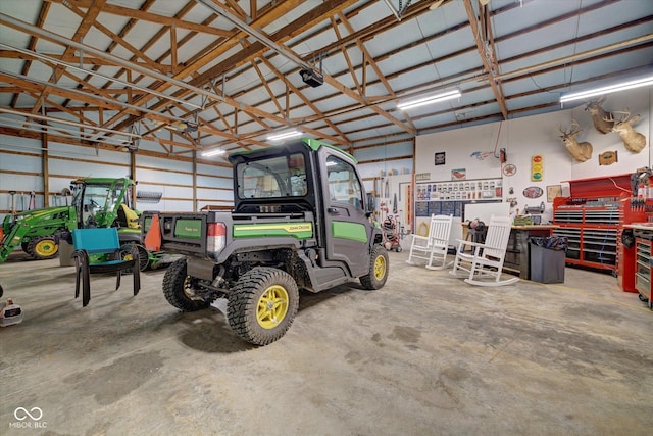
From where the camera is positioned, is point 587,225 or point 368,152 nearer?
point 587,225

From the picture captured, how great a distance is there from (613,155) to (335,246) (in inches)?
274

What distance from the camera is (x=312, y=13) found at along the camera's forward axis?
3891 millimetres

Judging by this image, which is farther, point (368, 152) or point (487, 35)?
point (368, 152)

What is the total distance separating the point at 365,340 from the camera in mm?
2270

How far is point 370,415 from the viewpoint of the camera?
1396 mm

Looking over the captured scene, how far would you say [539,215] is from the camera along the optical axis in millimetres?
6590

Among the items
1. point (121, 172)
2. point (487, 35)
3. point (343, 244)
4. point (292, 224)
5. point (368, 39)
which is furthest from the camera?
point (121, 172)

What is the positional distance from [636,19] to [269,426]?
26.2ft

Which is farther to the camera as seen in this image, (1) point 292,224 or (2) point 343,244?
(2) point 343,244

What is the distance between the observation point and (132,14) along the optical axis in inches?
151

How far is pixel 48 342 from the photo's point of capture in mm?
2215

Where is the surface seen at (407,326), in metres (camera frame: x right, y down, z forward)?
(0.82, 1.09, 2.58)

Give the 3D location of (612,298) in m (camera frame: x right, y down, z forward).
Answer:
(3.87, 1.09, 3.47)

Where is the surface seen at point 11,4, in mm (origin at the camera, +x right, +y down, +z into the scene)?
(-5058, -3427, 4121)

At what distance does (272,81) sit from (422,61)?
163 inches

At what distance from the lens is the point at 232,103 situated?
6.52 metres

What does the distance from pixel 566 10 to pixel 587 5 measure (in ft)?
0.86

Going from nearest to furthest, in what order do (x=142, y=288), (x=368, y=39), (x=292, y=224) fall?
(x=292, y=224)
(x=142, y=288)
(x=368, y=39)

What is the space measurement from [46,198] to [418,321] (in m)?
12.2

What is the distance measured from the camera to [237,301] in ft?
6.86

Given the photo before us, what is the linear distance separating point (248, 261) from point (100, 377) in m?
1.36

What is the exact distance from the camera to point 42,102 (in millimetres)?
6691
